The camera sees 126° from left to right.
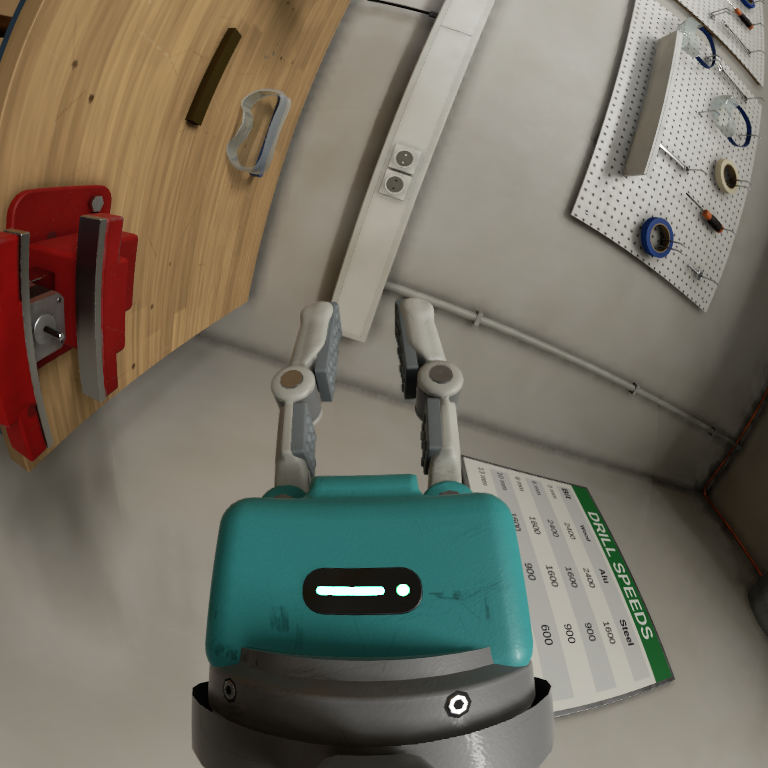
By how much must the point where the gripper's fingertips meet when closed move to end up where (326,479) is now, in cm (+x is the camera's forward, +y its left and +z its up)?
(-5.2, 0.6, -3.5)

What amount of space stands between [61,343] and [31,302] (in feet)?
0.147

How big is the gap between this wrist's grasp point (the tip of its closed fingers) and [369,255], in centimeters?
70.0

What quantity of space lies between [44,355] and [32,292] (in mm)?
45

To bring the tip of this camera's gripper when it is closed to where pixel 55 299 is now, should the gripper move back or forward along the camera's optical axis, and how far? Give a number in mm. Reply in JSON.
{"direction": "forward", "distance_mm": 37}

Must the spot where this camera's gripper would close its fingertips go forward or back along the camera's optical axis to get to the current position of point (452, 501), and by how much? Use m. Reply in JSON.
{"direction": "back", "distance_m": 0.059}

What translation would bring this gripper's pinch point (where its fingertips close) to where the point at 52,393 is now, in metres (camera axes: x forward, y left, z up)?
(0.141, 0.356, -0.027)

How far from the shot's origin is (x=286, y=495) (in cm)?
7.1

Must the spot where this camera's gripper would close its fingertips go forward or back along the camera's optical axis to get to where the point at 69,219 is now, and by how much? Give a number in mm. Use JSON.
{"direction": "forward", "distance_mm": 83}

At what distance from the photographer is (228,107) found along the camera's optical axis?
37.7 centimetres

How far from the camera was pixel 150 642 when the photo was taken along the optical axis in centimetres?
26.5

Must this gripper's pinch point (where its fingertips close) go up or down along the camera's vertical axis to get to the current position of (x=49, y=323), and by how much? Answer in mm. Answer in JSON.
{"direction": "up", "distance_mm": 24}

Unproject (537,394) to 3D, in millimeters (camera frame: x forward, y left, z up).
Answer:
(967, -454, -31)

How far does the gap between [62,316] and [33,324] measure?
0.028 metres

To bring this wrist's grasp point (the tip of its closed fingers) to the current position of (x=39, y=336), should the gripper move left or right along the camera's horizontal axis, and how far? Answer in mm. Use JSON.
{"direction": "left", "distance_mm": 219}

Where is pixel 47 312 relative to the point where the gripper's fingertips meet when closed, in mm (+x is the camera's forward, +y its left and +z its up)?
(33, 217, 31)

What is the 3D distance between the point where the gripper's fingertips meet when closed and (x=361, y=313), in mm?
724

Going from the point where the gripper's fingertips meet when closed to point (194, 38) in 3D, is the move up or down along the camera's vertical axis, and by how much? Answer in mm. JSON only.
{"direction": "up", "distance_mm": 390}

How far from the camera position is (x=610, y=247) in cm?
75.9

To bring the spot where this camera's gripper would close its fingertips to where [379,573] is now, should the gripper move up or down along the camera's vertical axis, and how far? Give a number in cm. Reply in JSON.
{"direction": "down", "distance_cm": 4.6}
